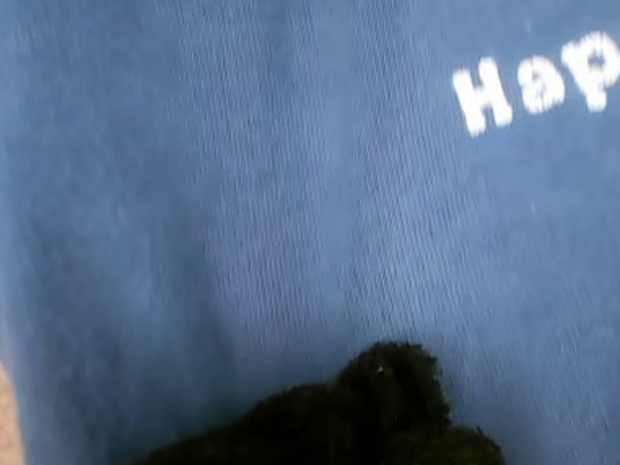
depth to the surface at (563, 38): 0.096 meters.
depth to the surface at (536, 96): 0.098 meters.
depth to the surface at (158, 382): 0.106 meters.
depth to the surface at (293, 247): 0.105 meters.
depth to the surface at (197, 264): 0.105 meters.
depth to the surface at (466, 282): 0.103 meters.
